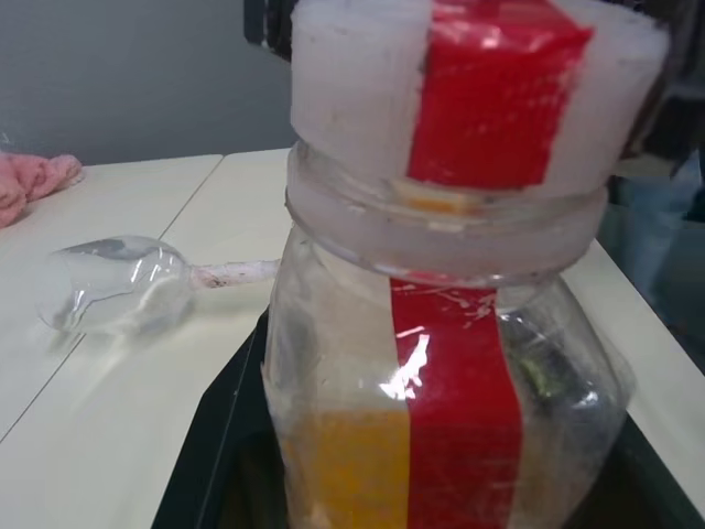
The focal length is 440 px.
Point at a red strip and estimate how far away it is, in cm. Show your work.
Position in the image: (502, 61)
Edge pixels: (424, 81), (565, 103)
Size in the image = √((565 − 424)² + (103 − 81)²) = 143 px
Actual size ≈ 2.2 cm
Depth = focal length × actual size / size in the image = 440 × 2.2 / 143 = 6.8 cm
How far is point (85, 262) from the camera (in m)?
0.279
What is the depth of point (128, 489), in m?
0.212
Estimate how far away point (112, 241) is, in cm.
28.3
